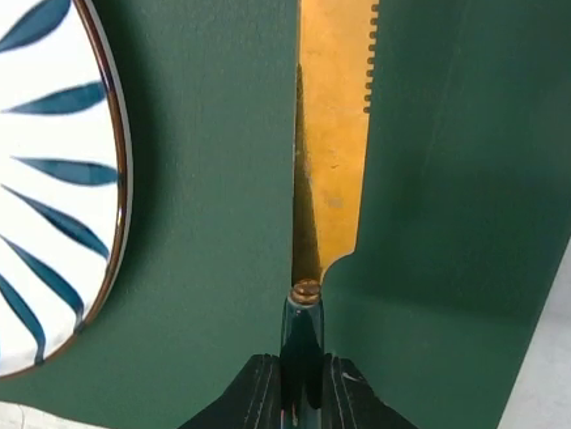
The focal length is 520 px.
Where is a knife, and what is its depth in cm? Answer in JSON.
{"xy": [337, 9], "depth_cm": 9.7}
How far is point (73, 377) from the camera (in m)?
0.226
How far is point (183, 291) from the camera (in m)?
0.196
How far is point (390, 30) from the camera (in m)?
0.144
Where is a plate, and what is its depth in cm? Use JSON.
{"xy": [12, 187], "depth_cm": 18.6}
